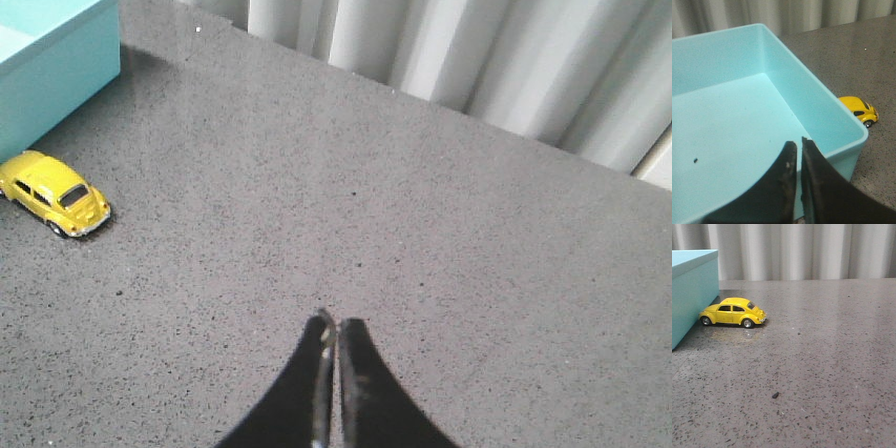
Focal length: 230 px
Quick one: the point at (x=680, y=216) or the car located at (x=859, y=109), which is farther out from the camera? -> The car located at (x=859, y=109)
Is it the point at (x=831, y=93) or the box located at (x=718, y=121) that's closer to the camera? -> The point at (x=831, y=93)
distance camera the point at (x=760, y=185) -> 72 millimeters
